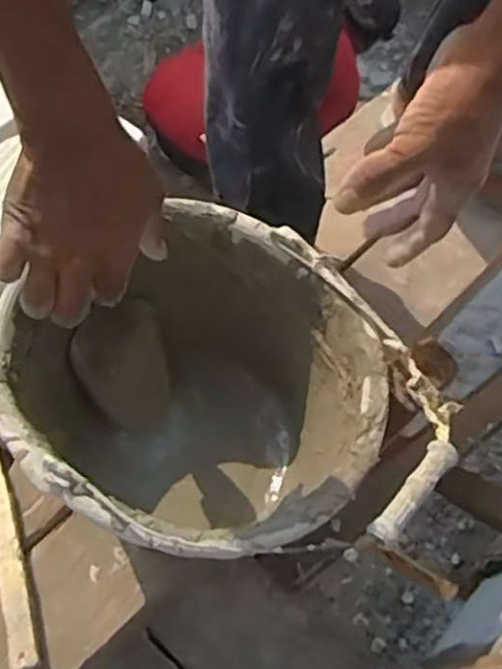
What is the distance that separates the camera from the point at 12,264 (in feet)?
1.559

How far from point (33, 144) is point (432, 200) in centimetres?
27.3

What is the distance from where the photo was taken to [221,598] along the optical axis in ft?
2.412

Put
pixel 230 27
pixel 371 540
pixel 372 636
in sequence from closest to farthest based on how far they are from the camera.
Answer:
1. pixel 371 540
2. pixel 230 27
3. pixel 372 636

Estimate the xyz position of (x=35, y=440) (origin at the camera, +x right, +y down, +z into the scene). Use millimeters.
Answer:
(-147, 72, 494)

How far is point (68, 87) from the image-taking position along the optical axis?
0.439 m

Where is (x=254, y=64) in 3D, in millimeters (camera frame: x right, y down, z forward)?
(3, -216, 574)

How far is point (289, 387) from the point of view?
28.18 inches

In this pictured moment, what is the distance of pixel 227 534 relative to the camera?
0.470m

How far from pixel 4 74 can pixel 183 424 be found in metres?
0.384

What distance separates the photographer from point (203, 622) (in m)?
0.722

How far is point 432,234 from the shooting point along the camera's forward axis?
0.531 metres

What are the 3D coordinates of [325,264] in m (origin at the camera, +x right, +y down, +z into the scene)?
(0.057, -0.054, 0.562)

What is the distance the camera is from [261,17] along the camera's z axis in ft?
1.813

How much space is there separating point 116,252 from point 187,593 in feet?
1.285

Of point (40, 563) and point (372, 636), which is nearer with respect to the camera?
point (40, 563)

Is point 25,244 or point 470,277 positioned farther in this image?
point 470,277

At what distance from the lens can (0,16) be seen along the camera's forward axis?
0.406 meters

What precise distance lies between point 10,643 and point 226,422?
0.869 feet

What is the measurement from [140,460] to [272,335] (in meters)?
0.178

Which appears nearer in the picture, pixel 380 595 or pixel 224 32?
pixel 224 32

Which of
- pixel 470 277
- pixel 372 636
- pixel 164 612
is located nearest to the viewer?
pixel 164 612

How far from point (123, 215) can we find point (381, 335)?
20.2 cm
